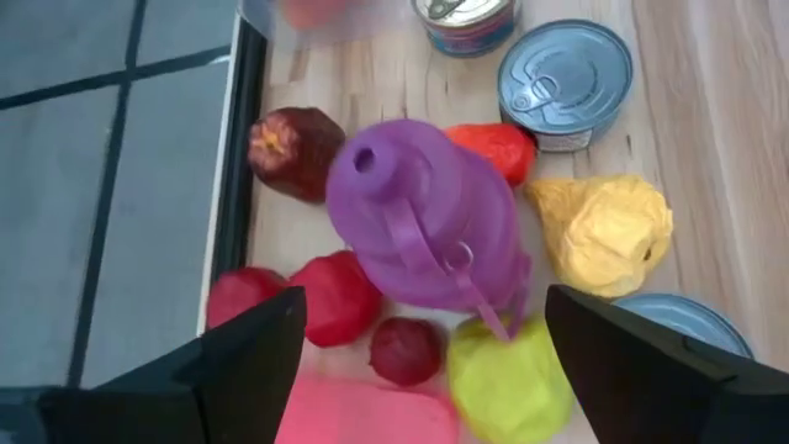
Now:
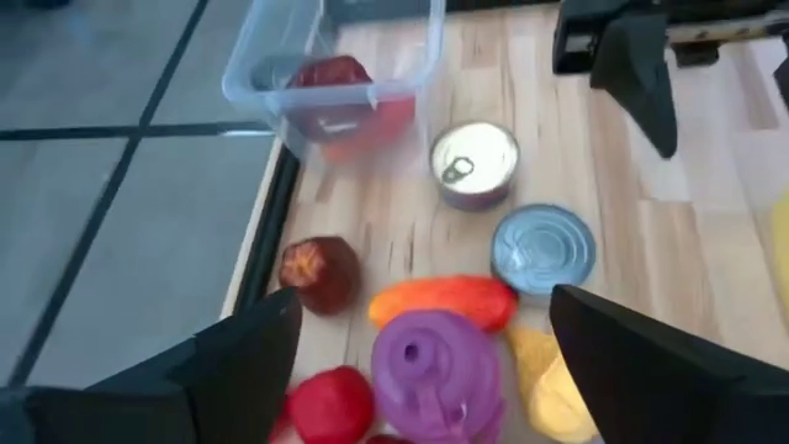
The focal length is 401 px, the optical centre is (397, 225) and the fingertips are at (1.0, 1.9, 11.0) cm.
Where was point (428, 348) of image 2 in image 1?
[388, 152]
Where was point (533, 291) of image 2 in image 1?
[554, 130]
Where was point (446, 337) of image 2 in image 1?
[426, 151]
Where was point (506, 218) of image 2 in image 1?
[513, 49]
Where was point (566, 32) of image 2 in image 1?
out of view
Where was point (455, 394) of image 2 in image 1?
[442, 221]
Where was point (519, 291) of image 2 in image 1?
[537, 133]
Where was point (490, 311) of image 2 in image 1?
[502, 159]
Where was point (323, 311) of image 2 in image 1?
[310, 196]
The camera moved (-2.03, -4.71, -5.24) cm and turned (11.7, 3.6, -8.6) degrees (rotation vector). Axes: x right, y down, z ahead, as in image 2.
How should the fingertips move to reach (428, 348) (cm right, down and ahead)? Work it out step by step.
Same point in image 1: (388, 152)
Lens distortion: small
Corrected for the turn = (388, 152) rotated by (-11.7, -3.6, 8.6) degrees = (368, 232)
Parallax in y = 232 - 348 = -116 px
Pixels from centre = 232 - 225 = 7 px
Depth = (focal length * move down - pixels from centre * move ahead) / parallax = (401 * (-4.71) - 7 * (-5.24)) / (-116) = (-1888.71 - (-36.68)) / (-116) = -1852.03 / (-116) = 16.0 cm
Right of the camera = (x - centre x) * depth / focal length = (428 - 397) * 16.0 / 401 = 1.2 cm
Down from the camera = (y - centre y) * depth / focal length = (348 - 225) * 16.0 / 401 = 4.9 cm
From the fingertips = (right, down, depth) - fingertips = (1.2, 4.9, 16.0) - (1.0, 1.9, 11.0) = (0.2, 3.0, 5.0) cm
If I closed now, would that point be between the fingertips? no
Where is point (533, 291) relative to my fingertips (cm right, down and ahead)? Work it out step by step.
Same point in image 1: (554, 130)
Lens distortion: small
Corrected for the turn = (554, 130) rotated by (-11.7, -3.6, 8.6) degrees = (529, 236)
Parallax in y = 236 - 291 = -55 px
Pixels from centre = 236 - 225 = 11 px
Depth = (focal length * move down - pixels from centre * move ahead) / parallax = (401 * (-4.71) - 11 * (-5.24)) / (-55) = (-1888.71 - (-57.64)) / (-55) = -1831.07 / (-55) = 33.3 cm
Right of the camera = (x - centre x) * depth / focal length = (533 - 397) * 33.3 / 401 = 11.3 cm
Down from the camera = (y - centre y) * depth / focal length = (291 - 225) * 33.3 / 401 = 5.5 cm
From the fingertips = (right, down, depth) - fingertips = (11.3, 5.5, 33.3) - (1.0, 1.9, 11.0) = (10.3, 3.6, 22.3) cm
If I closed now, would that point be between the fingertips? no
